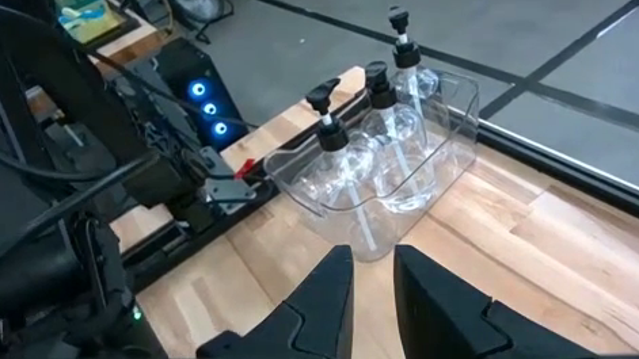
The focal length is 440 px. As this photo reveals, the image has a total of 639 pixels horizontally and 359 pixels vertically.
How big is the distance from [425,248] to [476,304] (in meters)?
0.45

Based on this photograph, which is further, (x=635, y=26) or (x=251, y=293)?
(x=635, y=26)

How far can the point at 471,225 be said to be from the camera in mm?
507

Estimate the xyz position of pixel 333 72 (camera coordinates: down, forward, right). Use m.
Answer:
(-0.639, 2.655, 0.085)

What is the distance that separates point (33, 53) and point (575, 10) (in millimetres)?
2686

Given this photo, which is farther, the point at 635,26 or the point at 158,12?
the point at 158,12

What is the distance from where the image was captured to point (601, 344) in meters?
0.37

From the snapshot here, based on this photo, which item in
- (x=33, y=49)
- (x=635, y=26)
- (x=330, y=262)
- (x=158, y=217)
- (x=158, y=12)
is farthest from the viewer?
(x=158, y=12)

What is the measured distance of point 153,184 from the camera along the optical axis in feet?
1.77

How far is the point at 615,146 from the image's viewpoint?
158.9cm

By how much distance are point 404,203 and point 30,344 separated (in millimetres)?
373

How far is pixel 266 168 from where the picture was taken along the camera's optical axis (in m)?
0.53

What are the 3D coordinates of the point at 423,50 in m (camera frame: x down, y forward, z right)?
(-0.740, 2.528, 0.603)

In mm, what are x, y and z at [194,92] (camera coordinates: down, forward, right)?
(-409, 2124, -588)

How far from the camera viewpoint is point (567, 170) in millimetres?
504

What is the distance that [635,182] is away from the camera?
56.91 inches

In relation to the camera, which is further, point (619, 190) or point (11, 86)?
point (619, 190)

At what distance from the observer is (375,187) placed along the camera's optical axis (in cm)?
47.3

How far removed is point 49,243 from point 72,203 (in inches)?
1.08

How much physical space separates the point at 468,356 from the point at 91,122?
48.4 cm

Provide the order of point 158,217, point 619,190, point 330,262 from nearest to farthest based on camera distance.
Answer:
point 330,262 → point 619,190 → point 158,217

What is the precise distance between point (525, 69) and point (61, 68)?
2.13 meters

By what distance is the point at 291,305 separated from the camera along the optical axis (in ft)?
0.23
